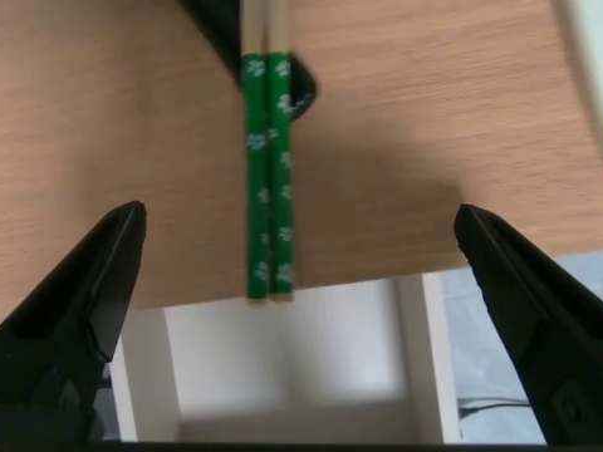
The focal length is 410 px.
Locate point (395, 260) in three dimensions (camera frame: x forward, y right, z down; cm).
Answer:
(15.1, 3.3, 1.2)

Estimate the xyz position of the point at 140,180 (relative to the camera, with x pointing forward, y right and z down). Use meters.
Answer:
(0.150, -0.061, -0.017)

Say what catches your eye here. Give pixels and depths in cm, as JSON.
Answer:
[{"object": "black spoon", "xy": [299, 77], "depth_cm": 13.6}]

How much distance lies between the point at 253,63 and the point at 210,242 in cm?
6.5

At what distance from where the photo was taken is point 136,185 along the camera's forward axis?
15.0cm

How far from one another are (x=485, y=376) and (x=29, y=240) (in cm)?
96.8

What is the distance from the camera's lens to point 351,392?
555 mm

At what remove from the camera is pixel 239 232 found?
151 millimetres

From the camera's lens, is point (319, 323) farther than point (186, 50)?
Yes

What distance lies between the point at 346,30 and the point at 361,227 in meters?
0.070

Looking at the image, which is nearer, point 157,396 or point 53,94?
point 53,94

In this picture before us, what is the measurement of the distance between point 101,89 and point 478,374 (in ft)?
3.171

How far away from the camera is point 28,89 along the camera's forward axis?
0.148 m

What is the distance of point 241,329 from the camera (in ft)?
1.759

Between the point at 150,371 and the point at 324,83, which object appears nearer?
the point at 324,83

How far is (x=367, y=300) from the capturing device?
52.8cm

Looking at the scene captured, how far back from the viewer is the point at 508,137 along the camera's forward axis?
0.486 ft

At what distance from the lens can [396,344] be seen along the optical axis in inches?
21.26
